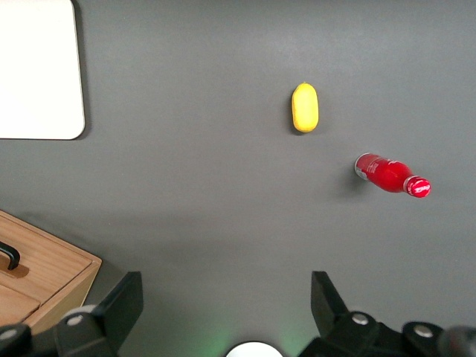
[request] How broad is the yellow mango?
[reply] 4.4 cm
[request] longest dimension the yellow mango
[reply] 8.8 cm
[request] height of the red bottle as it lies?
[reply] 19.0 cm
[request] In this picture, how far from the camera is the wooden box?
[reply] 50.9 cm
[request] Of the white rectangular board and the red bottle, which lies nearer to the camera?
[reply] The red bottle
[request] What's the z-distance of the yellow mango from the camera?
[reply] 50.1 cm
